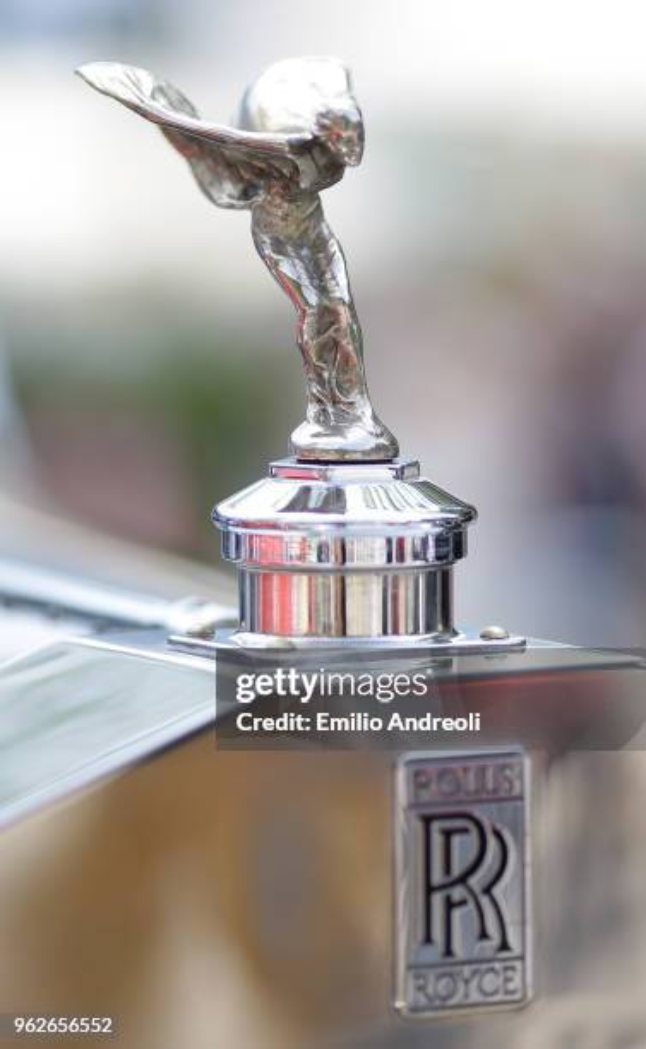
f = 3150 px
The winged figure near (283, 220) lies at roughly 91.5cm from the camera.
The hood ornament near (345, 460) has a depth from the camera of 92.3cm.
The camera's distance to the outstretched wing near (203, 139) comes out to 90.4cm.
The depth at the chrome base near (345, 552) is 89.8cm.
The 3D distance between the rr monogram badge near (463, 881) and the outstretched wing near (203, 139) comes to 22.4cm.
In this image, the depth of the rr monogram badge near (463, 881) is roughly 89.0cm.
